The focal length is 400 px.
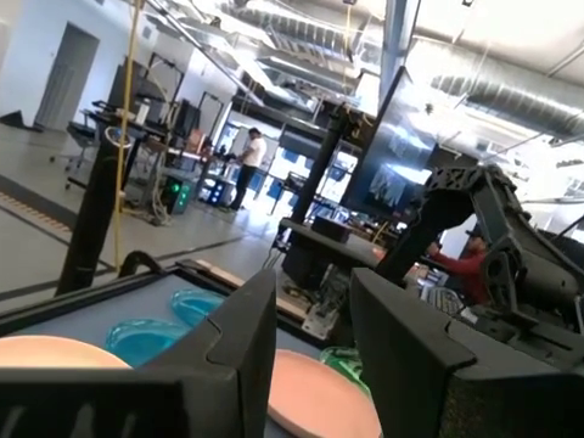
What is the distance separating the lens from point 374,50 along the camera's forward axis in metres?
4.228

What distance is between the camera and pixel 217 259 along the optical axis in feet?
12.807

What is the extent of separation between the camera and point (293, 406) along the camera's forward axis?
0.520 m

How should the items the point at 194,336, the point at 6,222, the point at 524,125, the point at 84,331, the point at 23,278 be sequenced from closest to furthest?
the point at 194,336 < the point at 84,331 < the point at 23,278 < the point at 6,222 < the point at 524,125

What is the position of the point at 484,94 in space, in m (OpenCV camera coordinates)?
(1.846, -1.198, 3.858)

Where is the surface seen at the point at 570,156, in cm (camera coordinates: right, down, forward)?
(306.0, -69.1, 445.3)

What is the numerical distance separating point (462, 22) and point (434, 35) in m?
0.345

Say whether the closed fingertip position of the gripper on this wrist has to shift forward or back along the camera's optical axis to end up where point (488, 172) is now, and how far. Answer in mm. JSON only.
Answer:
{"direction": "forward", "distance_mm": 397}

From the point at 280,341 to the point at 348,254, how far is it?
538 millimetres

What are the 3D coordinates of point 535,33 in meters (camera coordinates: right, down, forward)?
(2.016, -1.537, 3.340)

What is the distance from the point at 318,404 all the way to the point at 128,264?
433 millimetres

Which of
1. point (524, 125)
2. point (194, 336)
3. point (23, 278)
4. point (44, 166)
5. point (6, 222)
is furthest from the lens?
point (44, 166)

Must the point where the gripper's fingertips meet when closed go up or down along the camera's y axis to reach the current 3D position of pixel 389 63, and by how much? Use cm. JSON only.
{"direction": "up", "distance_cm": 140.5}

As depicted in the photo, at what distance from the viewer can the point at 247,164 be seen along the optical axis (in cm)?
526.1

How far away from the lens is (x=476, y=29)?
11.604ft

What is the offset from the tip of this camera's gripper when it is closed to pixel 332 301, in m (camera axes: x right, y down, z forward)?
(0.077, 0.148, 0.701)

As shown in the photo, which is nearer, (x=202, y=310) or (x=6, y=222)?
(x=202, y=310)

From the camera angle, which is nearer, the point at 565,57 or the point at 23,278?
the point at 23,278

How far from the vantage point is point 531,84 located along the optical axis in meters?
3.723

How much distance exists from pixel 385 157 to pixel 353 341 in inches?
26.10

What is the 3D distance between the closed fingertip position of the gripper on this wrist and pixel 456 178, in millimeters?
500

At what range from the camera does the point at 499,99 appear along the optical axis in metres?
3.845

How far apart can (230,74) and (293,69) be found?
845 millimetres

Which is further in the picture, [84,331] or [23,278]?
[23,278]

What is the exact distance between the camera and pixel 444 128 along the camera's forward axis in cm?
495.2

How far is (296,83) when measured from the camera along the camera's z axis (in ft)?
17.397

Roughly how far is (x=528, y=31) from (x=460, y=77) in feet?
2.019
